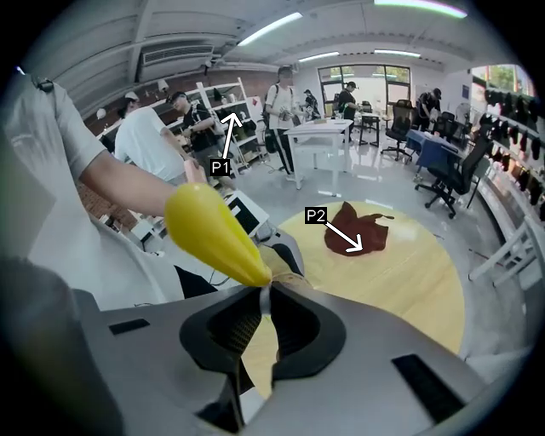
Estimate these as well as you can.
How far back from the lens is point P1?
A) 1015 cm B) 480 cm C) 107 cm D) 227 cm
D) 227 cm
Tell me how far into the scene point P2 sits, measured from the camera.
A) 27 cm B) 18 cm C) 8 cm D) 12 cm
A) 27 cm
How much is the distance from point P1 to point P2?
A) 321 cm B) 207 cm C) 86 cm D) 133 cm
A) 321 cm
